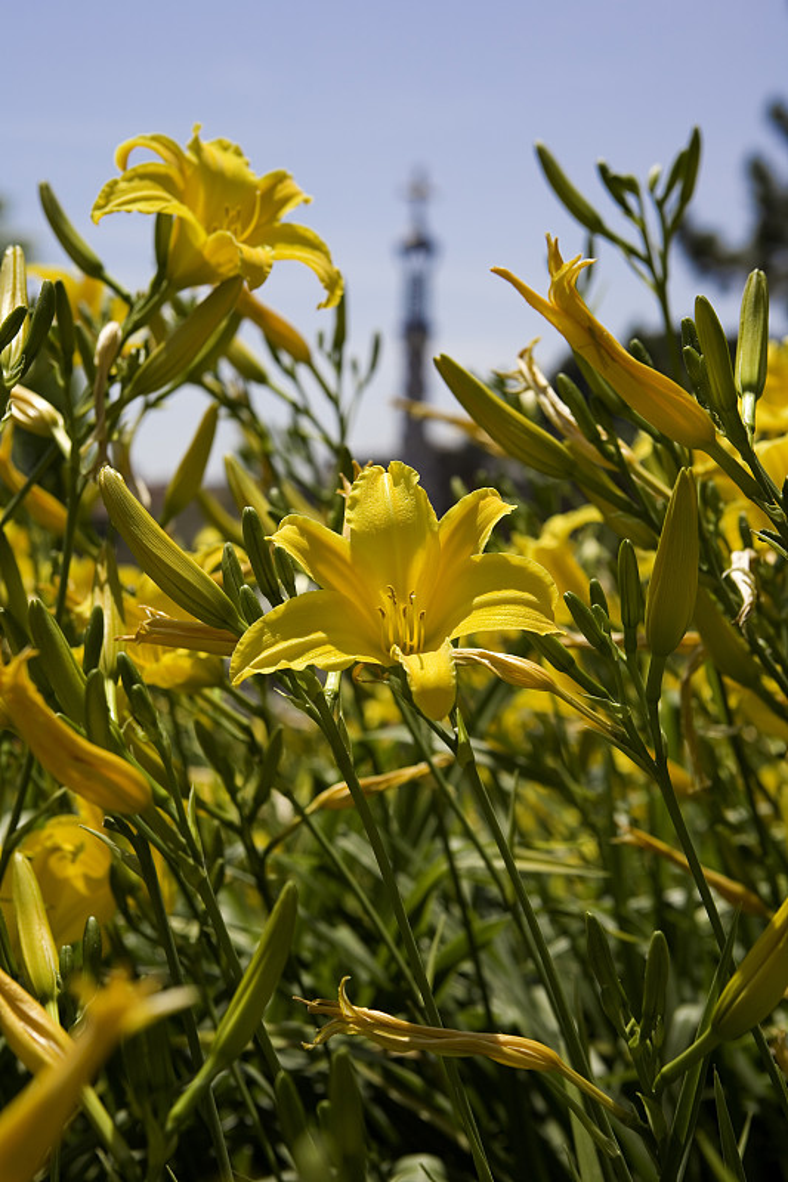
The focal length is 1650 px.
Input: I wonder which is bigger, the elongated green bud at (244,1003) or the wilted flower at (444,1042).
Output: I'd go with the wilted flower.
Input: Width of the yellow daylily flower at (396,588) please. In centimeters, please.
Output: Close to 9.3 cm.
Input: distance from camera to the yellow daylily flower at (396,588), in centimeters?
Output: About 51.7 cm.
